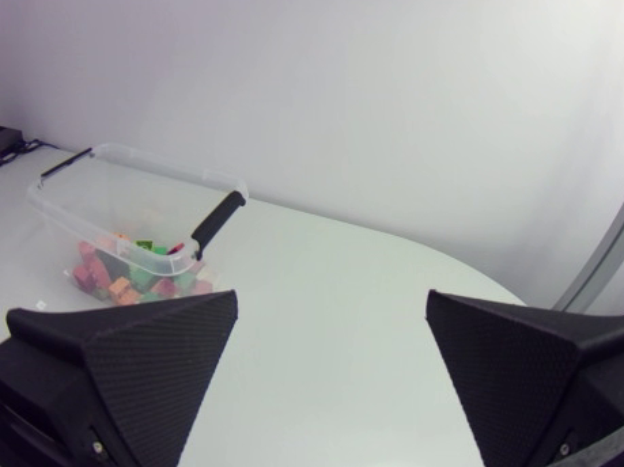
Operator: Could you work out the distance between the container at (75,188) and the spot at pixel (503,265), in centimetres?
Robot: approx 97.9 centimetres
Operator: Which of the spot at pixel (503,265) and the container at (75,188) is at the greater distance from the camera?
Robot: Looks like the spot at pixel (503,265).
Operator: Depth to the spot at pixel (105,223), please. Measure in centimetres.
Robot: Its depth is about 45.4 centimetres.
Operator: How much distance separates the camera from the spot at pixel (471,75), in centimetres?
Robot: 49.8 centimetres from the camera.
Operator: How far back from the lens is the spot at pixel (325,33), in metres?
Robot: Approximately 0.500 metres.
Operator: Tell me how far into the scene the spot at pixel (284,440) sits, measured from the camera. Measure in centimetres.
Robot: 30.1 centimetres from the camera.
